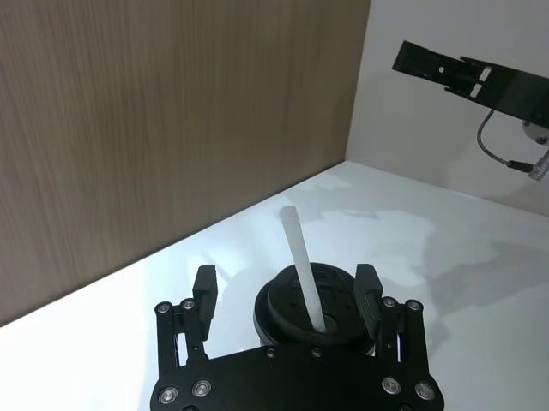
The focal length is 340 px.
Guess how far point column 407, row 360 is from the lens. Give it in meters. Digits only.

0.14

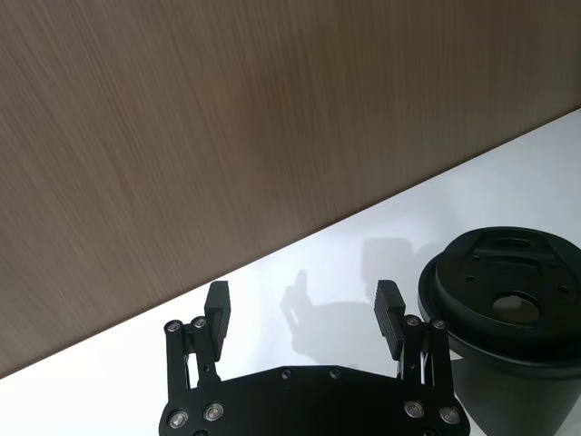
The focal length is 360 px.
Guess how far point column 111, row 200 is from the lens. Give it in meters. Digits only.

0.32

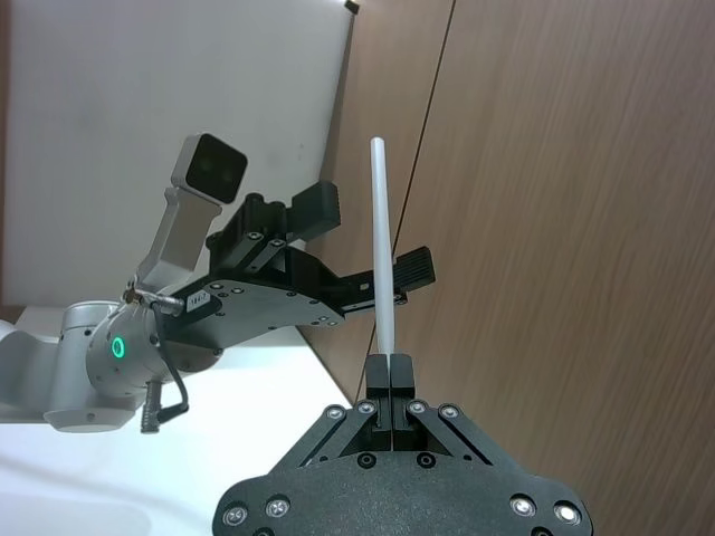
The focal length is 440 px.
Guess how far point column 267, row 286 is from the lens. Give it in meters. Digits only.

0.20

